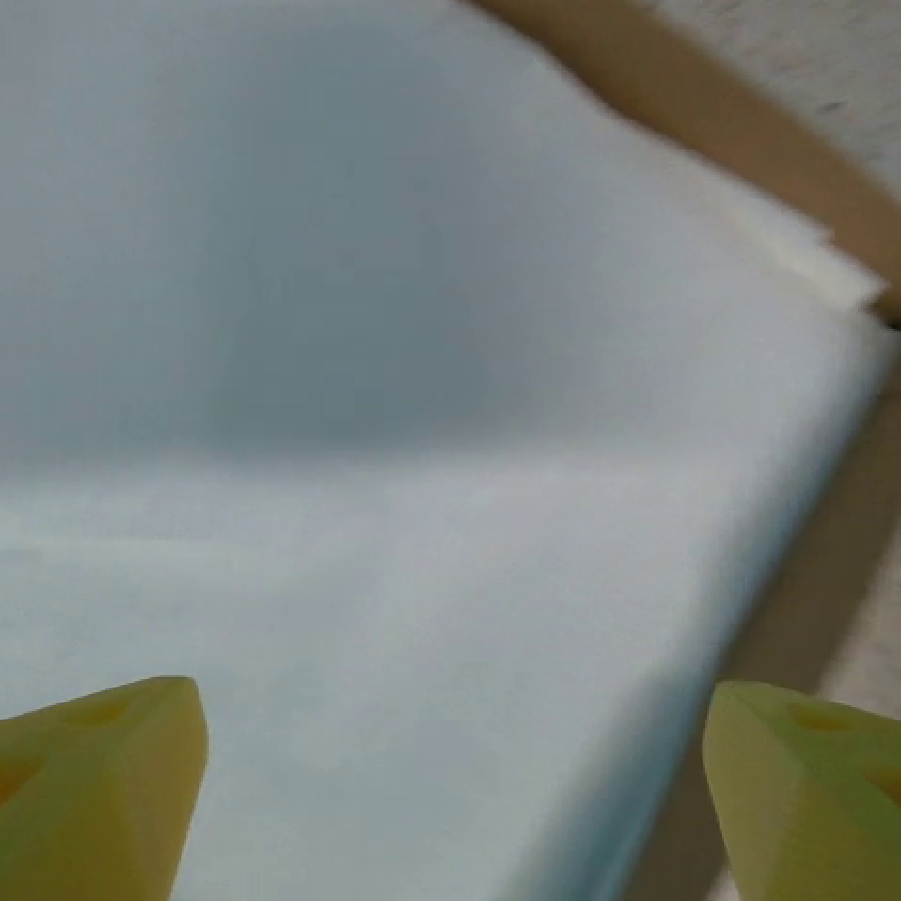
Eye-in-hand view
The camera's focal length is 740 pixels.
Which side edge of the image, left or right, would the flat brown box located at x=783, y=168 reach first if pushed sideways along the shortest route out? Answer: Right.
If the photo were rotated a quarter turn clockwise, would the white paper located at x=313, y=375 end up nearer the top or bottom? Answer: Top.
